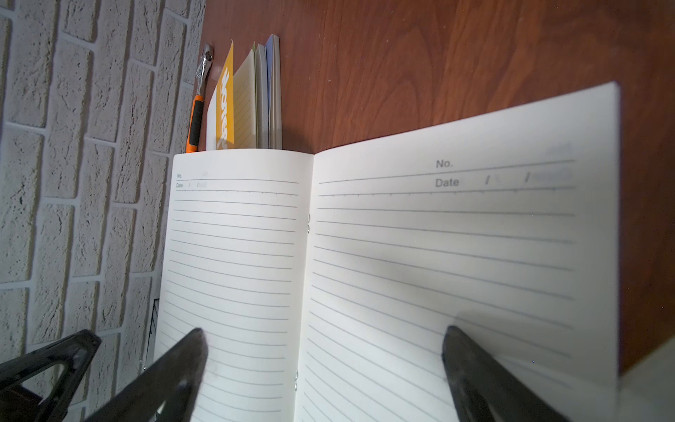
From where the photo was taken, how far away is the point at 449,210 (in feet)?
0.326

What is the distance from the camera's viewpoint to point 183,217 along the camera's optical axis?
0.190 metres

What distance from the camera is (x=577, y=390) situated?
69mm

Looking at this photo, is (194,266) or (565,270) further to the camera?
(194,266)

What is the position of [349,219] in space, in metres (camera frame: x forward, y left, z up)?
(0.139, -0.014, -0.007)

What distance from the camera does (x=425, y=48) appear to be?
11.5 cm

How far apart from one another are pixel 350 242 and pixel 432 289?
5.0 centimetres

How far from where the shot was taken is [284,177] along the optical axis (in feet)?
0.546

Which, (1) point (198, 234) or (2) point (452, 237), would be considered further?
(1) point (198, 234)

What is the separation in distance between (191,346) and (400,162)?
11.4cm

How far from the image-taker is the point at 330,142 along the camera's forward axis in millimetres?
157

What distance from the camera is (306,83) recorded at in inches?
7.22

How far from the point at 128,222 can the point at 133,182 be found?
80 mm

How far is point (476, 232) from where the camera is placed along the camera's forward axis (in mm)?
92

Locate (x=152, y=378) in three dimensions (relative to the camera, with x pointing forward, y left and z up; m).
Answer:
(0.068, 0.050, -0.046)

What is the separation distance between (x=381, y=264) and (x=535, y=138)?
0.077 metres

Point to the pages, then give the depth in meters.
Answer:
(365, 255), 0.129 meters

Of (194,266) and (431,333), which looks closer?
(431,333)
